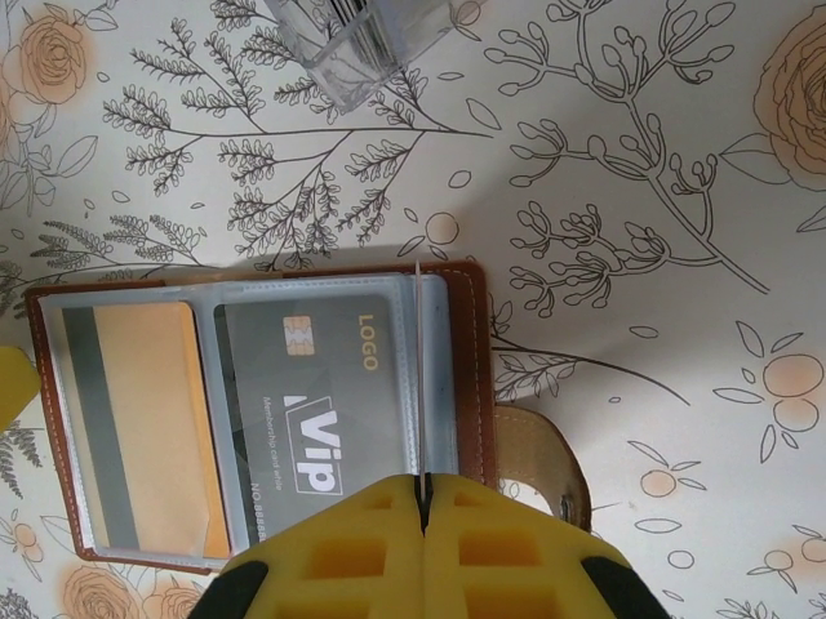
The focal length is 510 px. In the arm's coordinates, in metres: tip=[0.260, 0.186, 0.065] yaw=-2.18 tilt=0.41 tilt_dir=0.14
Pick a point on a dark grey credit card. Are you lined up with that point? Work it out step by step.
Dark grey credit card: pixel (316, 401)
Spot straight below the gripper: (469, 417)
Offset right in the picture: about -0.043 m
Offset up in the picture: about 0.003 m
Picture right, in the arm's axes = (cos(yaw), sin(yaw)) = (cos(-2.18), sin(-2.18)) = (-0.572, -0.820)
Picture up, in the arm's axes = (-sin(yaw), cos(yaw)) = (0.820, -0.572)
Move = offset right * picture right + offset up * picture up = -0.043 * (-0.572, -0.820) + 0.003 * (0.820, -0.572) = (0.027, 0.034) m
New position = tip + move = (0.260, 0.186) + (0.027, 0.034) = (0.287, 0.220) m
Length of the move = sqrt(0.027^2 + 0.034^2) = 0.043 m
Lined up (within 0.02 m)? 0.043 >= 0.02, so no
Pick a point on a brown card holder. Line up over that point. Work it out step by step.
Brown card holder: pixel (471, 374)
Spot straight below the gripper: (469, 417)
Offset right in the picture: about 0.001 m
Offset up in the picture: about 0.011 m
Picture right, in the arm's axes = (cos(yaw), sin(yaw)) = (cos(-2.18), sin(-2.18)) = (-0.572, -0.820)
Picture up, in the arm's axes = (-sin(yaw), cos(yaw)) = (0.820, -0.572)
Move = offset right * picture right + offset up * picture up = 0.001 * (-0.572, -0.820) + 0.011 * (0.820, -0.572) = (0.008, -0.007) m
New position = tip + move = (0.260, 0.186) + (0.008, -0.007) = (0.268, 0.179) m
Length of the move = sqrt(0.008^2 + (-0.007)^2) = 0.011 m
Already lined up (within 0.02 m)? 0.011 < 0.02, so yes
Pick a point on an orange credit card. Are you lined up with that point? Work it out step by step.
Orange credit card: pixel (149, 413)
Spot straight below the gripper: (469, 417)
Offset right in the picture: about -0.102 m
Offset up in the picture: about -0.005 m
Picture right, in the arm's axes = (cos(yaw), sin(yaw)) = (cos(-2.18), sin(-2.18)) = (-0.572, -0.820)
Picture up, in the arm's axes = (-sin(yaw), cos(yaw)) = (0.820, -0.572)
Move = offset right * picture right + offset up * picture up = -0.102 * (-0.572, -0.820) + (-0.005) * (0.820, -0.572) = (0.054, 0.086) m
New position = tip + move = (0.260, 0.186) + (0.054, 0.086) = (0.314, 0.272) m
Length of the move = sqrt(0.054^2 + 0.086^2) = 0.102 m
Lined up (within 0.02 m)? 0.102 >= 0.02, so no
